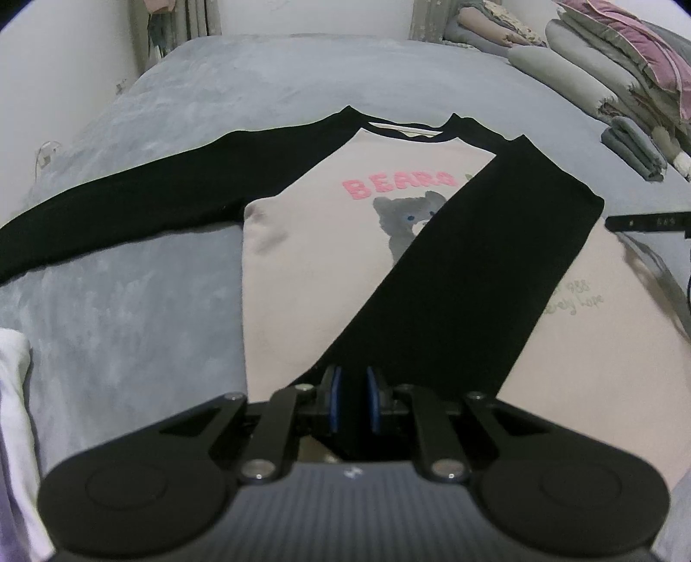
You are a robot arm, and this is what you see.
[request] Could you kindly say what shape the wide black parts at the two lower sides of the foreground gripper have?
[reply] Rounded, like flat discs.
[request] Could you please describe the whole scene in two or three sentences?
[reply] A cream top with black sleeves, pink lettering and a bear picture lies spread on a grey bed-like surface, with one sleeve stretched out to the left and the other folded across the front. Folded fabrics in grey, beige and pink are piled at the upper right, and some white fabric is at the left edge. A black gripper is in the foreground, and part of another dark device reaches in from the right.
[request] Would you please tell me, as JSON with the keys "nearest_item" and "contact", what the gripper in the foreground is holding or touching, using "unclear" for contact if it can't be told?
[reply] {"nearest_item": "black sleeve folded across the cream top", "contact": "unclear"}
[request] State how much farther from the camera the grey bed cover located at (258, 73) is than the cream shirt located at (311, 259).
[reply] ~0.314 meters
